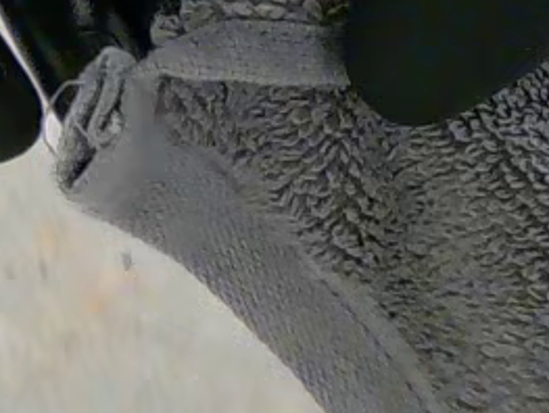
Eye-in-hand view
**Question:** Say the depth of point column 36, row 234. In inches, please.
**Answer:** ~23.5 inches.

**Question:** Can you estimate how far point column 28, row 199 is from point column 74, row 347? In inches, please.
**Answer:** ~5.0 inches.

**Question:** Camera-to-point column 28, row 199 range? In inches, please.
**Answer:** ~24.1 inches.

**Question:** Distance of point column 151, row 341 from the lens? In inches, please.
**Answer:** ~21.6 inches.

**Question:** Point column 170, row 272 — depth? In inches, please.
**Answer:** ~22.5 inches.

